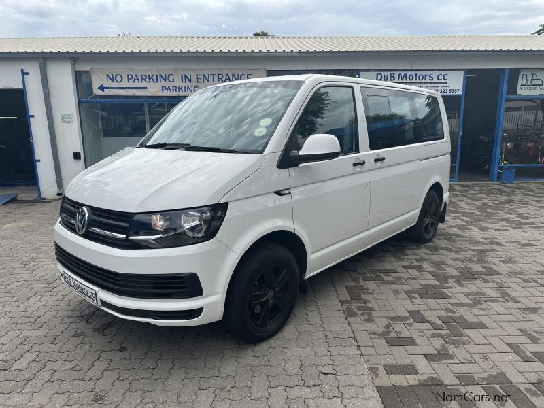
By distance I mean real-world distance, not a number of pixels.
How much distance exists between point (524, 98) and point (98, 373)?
39.7ft

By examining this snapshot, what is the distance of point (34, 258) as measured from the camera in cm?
511

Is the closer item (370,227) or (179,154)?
(179,154)

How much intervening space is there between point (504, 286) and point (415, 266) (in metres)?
0.94

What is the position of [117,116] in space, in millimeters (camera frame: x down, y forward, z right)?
(-2255, 9648, -3975)

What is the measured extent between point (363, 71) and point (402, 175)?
6.27 meters

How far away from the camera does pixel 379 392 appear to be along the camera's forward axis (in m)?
2.49

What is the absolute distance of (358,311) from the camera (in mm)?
3566

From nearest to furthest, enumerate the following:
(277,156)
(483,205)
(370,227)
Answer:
1. (277,156)
2. (370,227)
3. (483,205)

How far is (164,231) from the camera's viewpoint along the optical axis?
7.96 feet

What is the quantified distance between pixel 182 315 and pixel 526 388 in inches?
92.7

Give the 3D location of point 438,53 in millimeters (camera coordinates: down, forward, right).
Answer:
(-3815, 9469, 4211)

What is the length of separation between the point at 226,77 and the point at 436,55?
18.0ft

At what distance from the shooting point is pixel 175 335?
10.4 feet

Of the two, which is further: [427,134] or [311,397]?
[427,134]

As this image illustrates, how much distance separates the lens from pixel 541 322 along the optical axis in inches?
132

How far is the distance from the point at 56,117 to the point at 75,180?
7.14 metres

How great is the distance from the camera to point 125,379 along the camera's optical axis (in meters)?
2.64

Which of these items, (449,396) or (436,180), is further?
(436,180)

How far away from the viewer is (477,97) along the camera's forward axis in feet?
44.9

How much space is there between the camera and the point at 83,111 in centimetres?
929

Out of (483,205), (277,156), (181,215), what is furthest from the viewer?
(483,205)

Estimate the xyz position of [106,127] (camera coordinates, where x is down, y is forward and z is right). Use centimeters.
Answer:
(-199, 971, -430)
